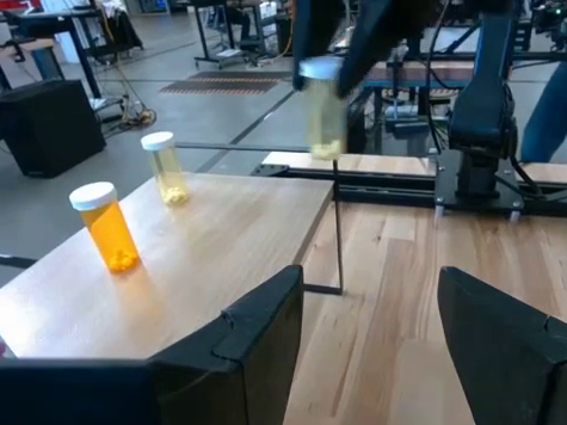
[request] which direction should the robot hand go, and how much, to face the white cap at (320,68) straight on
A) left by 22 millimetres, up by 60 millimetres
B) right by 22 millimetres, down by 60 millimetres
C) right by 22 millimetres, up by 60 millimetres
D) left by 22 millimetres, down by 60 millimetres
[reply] A) left by 22 millimetres, up by 60 millimetres
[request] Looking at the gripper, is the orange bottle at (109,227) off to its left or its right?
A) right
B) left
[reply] B) left
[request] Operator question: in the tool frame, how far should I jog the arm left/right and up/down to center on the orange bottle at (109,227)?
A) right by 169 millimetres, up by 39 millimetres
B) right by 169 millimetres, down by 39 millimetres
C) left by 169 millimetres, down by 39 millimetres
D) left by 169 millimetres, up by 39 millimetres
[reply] C) left by 169 millimetres, down by 39 millimetres
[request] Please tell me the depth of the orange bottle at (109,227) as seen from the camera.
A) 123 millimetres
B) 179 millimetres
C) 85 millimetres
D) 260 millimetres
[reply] D) 260 millimetres
